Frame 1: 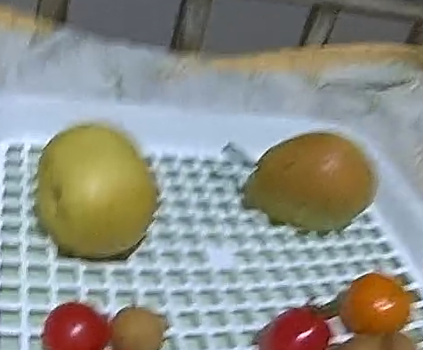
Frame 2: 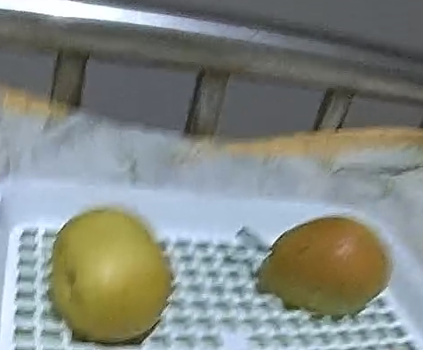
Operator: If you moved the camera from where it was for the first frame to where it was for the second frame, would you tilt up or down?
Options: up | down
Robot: up
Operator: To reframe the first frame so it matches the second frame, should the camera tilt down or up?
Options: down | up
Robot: up
